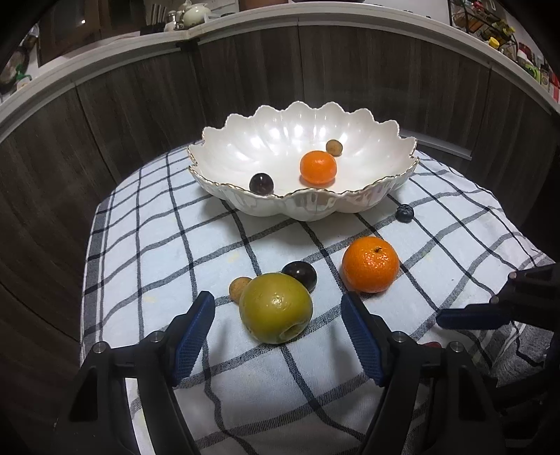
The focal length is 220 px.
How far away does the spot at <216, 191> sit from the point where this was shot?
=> 18.8 centimeters
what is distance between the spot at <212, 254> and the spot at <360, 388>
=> 17.4 centimeters
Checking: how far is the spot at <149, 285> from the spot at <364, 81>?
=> 67.4 centimeters
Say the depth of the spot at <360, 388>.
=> 11.0 centimeters
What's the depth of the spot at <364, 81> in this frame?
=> 45.0 centimeters
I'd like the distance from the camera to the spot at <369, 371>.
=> 7.1 centimeters
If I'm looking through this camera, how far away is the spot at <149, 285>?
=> 18.2 centimeters
